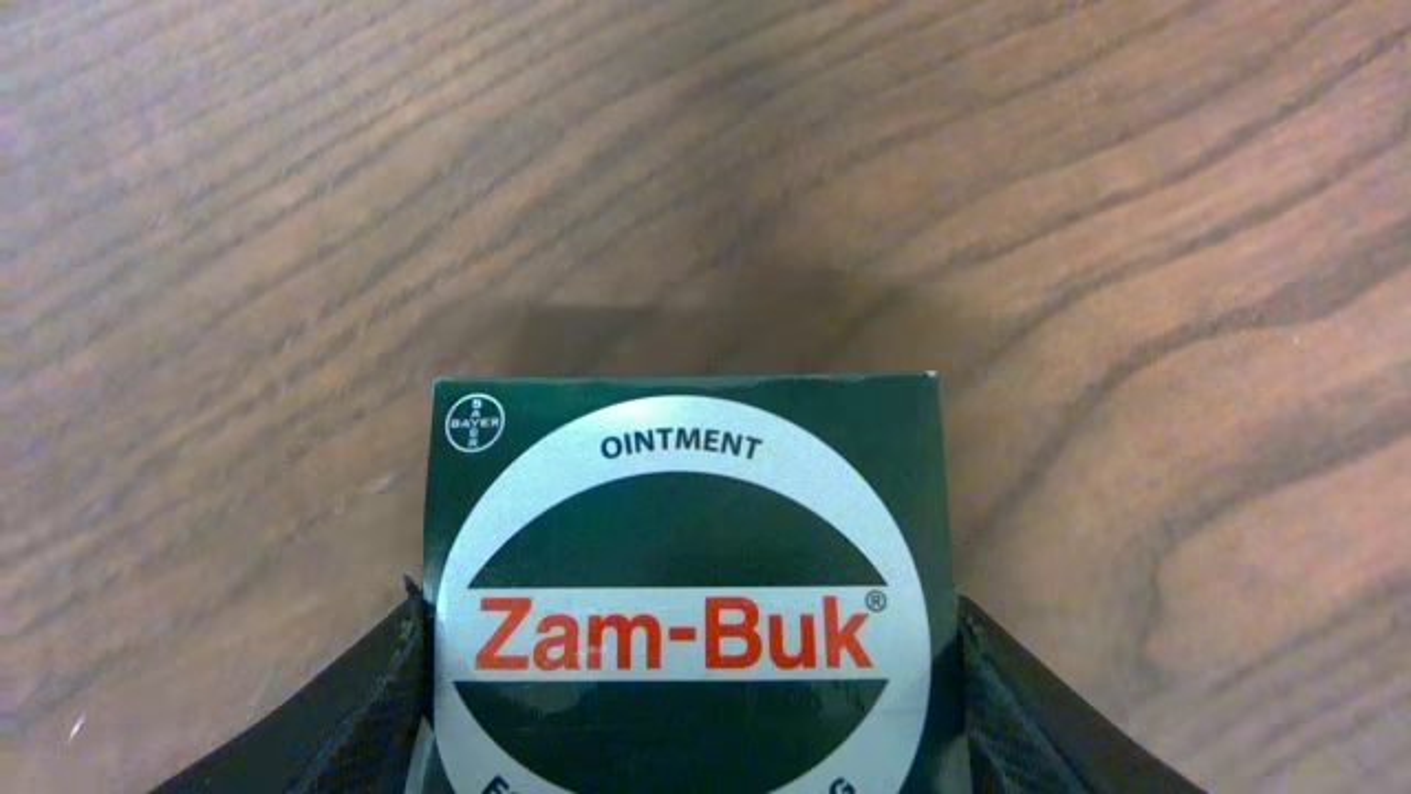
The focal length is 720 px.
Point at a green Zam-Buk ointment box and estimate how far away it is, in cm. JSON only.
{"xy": [693, 585], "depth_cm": 7.9}
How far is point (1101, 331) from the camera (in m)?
0.113
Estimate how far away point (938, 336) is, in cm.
11.4
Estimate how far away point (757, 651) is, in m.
0.077
